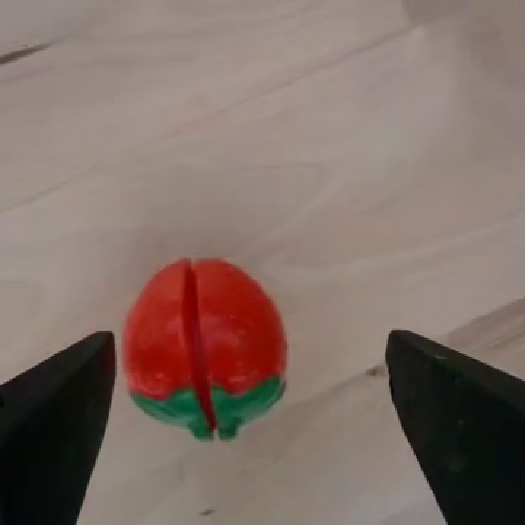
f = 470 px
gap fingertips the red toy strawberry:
0.8 cm.
